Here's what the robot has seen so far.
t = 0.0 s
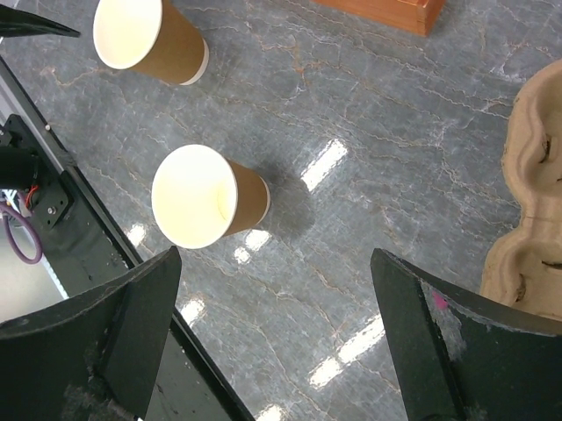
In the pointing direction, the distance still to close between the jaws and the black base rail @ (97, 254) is 178 mm.
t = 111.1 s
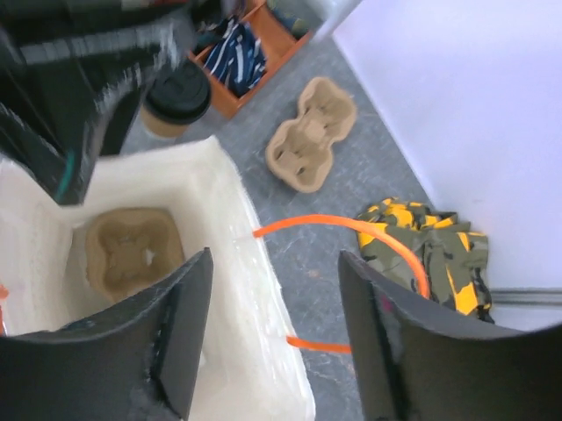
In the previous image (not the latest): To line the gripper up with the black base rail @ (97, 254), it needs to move 245 mm to the left.
